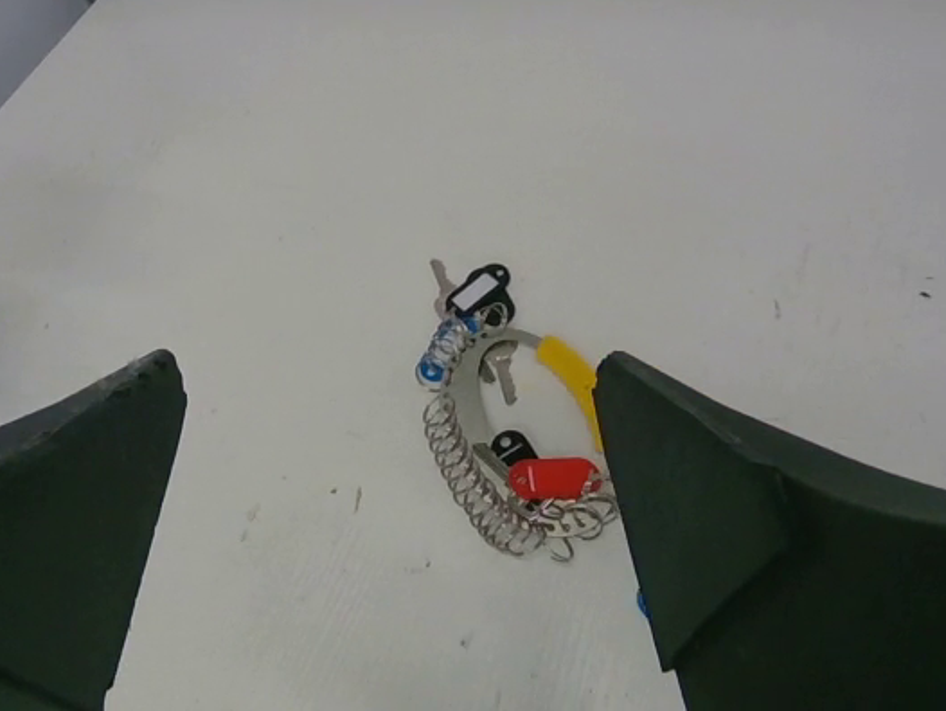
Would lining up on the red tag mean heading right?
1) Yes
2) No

1

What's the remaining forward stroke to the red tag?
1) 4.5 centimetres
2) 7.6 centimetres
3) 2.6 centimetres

2

